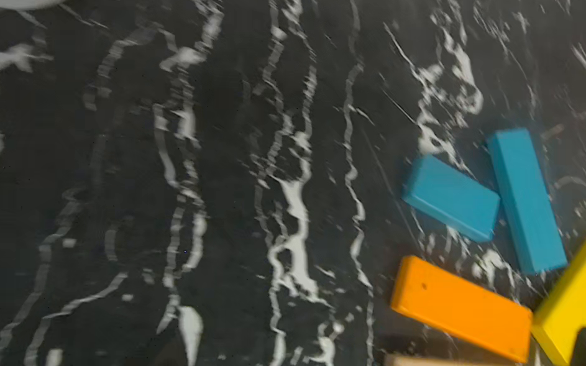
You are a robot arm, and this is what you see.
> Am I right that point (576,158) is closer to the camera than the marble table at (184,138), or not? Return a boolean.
false
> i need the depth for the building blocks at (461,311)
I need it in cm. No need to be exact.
24 centimeters
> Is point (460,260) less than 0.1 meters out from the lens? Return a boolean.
false
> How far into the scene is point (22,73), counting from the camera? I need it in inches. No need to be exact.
9 inches
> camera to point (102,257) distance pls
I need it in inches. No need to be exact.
9 inches
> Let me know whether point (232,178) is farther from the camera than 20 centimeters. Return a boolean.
true
